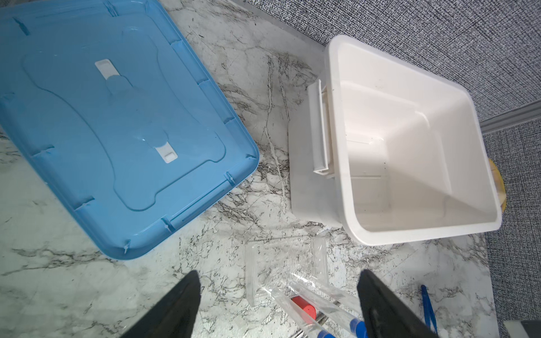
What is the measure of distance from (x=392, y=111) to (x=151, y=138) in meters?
0.43

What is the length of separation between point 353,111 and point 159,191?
36.3 cm

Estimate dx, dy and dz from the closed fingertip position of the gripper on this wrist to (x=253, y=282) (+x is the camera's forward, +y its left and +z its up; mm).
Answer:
(205, 38, -110)

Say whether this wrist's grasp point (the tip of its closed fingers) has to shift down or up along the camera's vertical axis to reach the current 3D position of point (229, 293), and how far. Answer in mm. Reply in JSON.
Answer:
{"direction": "down", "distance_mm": 118}

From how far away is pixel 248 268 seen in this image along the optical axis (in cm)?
30.1

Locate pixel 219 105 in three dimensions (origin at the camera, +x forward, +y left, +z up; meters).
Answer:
(0.328, 0.102, 0.111)

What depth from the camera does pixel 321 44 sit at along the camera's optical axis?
19.62 inches

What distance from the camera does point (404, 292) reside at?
1.373 feet

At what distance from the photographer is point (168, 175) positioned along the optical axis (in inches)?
10.92

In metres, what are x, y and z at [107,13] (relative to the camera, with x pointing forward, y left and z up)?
(0.287, 0.260, 0.228)

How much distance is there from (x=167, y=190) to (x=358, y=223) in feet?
0.84

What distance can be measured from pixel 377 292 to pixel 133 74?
0.38m

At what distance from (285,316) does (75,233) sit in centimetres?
31.1

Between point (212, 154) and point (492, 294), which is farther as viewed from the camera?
point (492, 294)

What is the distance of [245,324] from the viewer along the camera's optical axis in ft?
0.93

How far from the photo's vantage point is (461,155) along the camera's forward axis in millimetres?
349

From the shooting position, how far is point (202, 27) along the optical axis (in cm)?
35.2

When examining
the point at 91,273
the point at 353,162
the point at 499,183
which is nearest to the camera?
the point at 91,273

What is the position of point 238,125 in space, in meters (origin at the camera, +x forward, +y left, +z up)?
(0.332, 0.068, 0.079)

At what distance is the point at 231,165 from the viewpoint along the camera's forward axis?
31.7 centimetres

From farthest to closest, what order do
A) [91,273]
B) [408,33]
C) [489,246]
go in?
[489,246] → [408,33] → [91,273]

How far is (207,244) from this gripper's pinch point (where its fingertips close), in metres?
0.22

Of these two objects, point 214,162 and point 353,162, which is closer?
point 214,162

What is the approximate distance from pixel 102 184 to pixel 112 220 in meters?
0.05

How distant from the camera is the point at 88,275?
0.749 ft

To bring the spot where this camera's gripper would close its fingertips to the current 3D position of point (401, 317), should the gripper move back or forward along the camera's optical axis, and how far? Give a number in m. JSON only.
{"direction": "back", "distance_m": 0.031}

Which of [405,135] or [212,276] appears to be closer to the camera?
[212,276]
